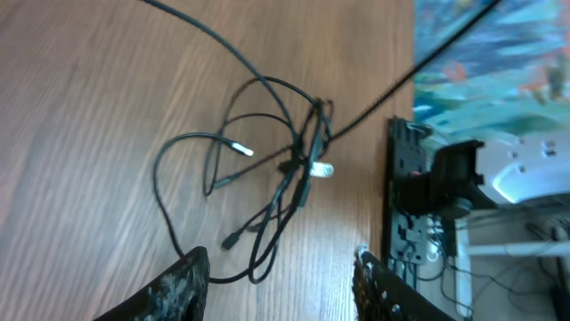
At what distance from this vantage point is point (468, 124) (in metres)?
1.23

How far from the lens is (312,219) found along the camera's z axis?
427 millimetres

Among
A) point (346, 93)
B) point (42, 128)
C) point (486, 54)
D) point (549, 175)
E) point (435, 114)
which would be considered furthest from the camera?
point (435, 114)

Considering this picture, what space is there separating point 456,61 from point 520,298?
1621mm

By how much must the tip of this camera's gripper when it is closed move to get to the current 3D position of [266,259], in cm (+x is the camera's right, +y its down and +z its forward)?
(-2.5, 9.7, 29.1)

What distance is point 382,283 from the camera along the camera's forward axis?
70 mm

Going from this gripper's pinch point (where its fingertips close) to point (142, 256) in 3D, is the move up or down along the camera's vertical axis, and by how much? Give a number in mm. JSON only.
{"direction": "down", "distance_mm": 77}

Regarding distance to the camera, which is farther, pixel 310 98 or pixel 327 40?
pixel 327 40

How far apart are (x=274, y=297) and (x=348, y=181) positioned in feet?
0.68

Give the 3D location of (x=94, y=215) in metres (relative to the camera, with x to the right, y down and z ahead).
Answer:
(-0.219, 0.062, 0.329)

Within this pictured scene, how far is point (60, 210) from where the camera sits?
12.54 inches

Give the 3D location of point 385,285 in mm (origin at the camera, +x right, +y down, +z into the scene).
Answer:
(24, 30, 69)

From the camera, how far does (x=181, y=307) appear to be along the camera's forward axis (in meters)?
0.07

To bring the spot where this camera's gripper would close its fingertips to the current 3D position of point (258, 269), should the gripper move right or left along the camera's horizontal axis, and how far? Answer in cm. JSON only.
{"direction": "left", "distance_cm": 3.5}

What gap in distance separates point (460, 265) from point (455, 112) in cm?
96.5

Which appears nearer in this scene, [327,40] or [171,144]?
[171,144]

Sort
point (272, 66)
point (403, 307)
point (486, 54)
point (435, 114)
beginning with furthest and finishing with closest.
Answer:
1. point (435, 114)
2. point (486, 54)
3. point (272, 66)
4. point (403, 307)

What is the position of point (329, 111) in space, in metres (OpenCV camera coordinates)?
(0.075, -0.084, 0.496)

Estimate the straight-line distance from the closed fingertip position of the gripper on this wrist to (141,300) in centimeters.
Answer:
4.6

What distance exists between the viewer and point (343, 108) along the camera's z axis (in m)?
0.51

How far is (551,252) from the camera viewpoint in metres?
1.27

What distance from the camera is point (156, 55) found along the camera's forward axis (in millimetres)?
411

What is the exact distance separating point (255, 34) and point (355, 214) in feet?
1.11

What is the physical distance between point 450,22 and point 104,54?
85.3 centimetres

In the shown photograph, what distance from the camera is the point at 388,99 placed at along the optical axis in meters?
0.56

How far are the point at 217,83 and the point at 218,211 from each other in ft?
0.63

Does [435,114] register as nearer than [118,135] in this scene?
No
